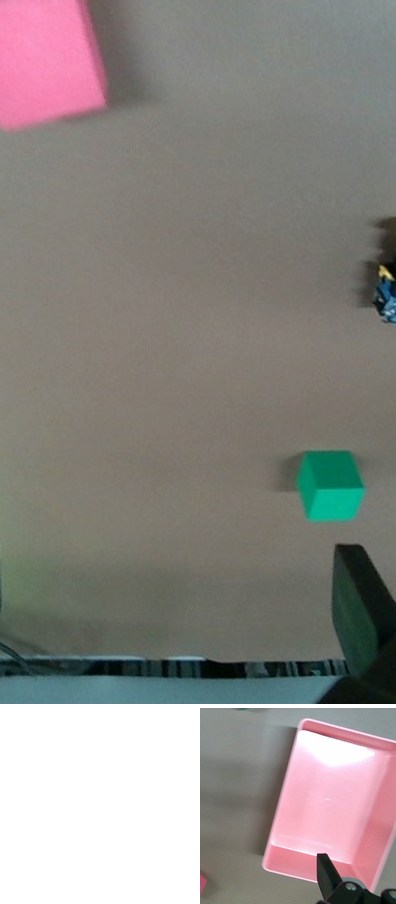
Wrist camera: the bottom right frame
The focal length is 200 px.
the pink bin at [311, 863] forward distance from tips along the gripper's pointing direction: 307 mm
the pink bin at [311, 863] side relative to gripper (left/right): Right
